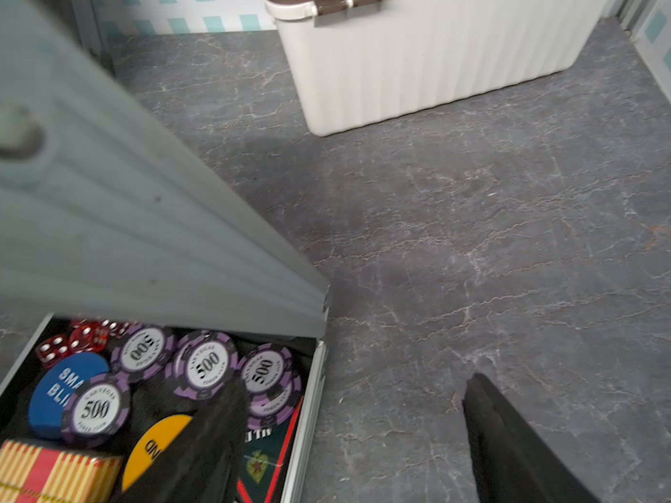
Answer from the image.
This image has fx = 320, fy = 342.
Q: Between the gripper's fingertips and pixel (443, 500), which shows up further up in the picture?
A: In the picture, the gripper's fingertips appear further up.
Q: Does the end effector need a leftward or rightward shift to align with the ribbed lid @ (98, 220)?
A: Going by the photo, left.
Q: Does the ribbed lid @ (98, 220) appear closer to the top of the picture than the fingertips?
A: Yes.
